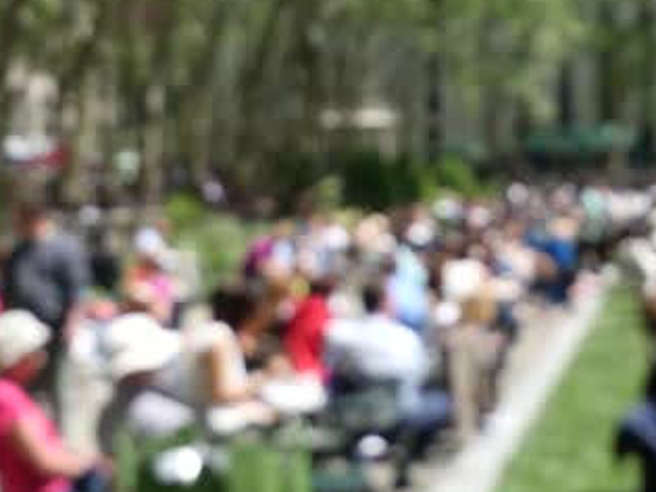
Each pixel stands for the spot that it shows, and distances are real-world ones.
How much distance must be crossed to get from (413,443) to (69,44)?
30.0 m

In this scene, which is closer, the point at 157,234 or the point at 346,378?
the point at 346,378

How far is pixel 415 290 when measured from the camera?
20089 millimetres

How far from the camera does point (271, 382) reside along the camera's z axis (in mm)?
14668

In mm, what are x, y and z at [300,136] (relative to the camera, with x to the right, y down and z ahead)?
(-597, -2412, 67586)

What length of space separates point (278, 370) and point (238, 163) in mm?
54400

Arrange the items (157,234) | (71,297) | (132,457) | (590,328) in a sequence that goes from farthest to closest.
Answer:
(590,328) > (157,234) > (71,297) > (132,457)

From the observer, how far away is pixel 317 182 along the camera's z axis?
6258 centimetres

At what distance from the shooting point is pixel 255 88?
64.2 meters

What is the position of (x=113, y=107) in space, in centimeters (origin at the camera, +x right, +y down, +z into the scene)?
(-489, -316, 7001)

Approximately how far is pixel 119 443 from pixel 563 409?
501 inches

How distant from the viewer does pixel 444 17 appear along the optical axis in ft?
203

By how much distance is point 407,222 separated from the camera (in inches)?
1364

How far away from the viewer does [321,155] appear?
72.1 meters

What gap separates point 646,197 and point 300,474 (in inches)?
2151

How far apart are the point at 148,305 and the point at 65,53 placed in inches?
1291

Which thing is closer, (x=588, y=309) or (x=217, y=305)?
(x=217, y=305)

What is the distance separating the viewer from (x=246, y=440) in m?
10.2

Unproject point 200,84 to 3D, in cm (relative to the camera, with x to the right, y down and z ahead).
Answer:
(-247, -313, 5950)

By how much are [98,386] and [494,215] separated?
1897 centimetres

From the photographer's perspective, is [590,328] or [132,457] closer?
[132,457]

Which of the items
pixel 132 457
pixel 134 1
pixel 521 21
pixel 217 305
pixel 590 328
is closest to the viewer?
pixel 132 457

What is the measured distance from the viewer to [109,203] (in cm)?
5885
